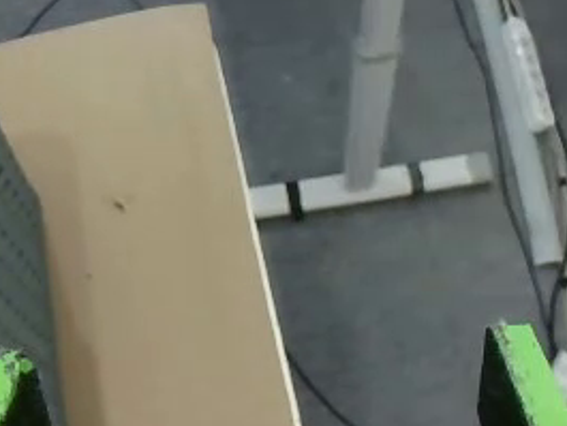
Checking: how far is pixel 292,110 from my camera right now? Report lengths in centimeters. Looks like 153.1 centimeters.
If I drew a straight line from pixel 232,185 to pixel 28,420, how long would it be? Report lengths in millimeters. I'd say 329 millimeters.
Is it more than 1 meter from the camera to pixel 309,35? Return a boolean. True
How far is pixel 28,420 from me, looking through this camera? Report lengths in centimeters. Maybe 12.4 centimeters.
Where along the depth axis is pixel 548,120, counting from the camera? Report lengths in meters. 1.446 meters.
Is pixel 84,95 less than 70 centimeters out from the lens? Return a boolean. True
